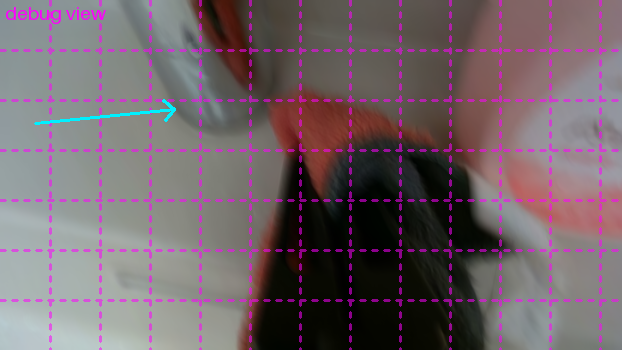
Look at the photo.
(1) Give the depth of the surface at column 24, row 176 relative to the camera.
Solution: About 0.143 metres.
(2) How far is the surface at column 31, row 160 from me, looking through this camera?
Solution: About 0.146 metres.
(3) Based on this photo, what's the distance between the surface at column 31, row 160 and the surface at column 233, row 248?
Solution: About 0.096 metres.
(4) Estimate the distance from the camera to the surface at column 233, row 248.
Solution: About 0.133 metres.
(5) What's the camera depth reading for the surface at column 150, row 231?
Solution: About 0.135 metres.
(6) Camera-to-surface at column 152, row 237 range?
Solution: About 0.135 metres.
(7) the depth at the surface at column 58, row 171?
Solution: About 0.144 metres.
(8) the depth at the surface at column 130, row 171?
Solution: About 0.145 metres.
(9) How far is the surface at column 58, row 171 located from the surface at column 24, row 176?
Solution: About 0.014 metres.
